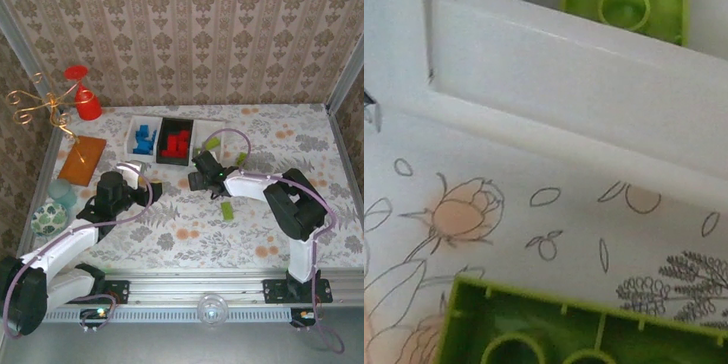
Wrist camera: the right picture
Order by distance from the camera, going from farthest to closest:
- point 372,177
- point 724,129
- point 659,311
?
point 372,177 → point 659,311 → point 724,129

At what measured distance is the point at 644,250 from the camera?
11.5cm

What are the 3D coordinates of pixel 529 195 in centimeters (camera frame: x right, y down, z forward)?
(-0.4, 0.4, 12.4)

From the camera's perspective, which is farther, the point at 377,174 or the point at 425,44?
the point at 377,174

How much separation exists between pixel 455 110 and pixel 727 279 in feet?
0.25

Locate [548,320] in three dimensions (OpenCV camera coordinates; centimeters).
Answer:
(0.0, 3.4, 11.1)

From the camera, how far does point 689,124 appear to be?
0.264ft

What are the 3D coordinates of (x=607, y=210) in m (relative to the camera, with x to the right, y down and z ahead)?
(0.016, 0.008, 0.120)

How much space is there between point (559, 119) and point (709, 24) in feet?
0.21

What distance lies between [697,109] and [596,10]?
0.05 m

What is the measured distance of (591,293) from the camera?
0.12 metres

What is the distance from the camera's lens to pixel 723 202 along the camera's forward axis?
86mm

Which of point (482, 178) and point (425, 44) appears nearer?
point (425, 44)

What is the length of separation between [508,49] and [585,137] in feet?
0.07

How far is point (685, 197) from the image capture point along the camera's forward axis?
0.09m

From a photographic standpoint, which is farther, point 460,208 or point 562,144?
point 460,208

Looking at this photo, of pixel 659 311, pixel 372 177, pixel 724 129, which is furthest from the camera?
pixel 372 177

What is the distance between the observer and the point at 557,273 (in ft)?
0.39

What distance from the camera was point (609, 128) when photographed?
8.7 cm

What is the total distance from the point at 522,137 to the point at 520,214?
0.03 m

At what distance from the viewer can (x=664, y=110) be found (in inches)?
3.19

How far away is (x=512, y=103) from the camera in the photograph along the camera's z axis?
91mm
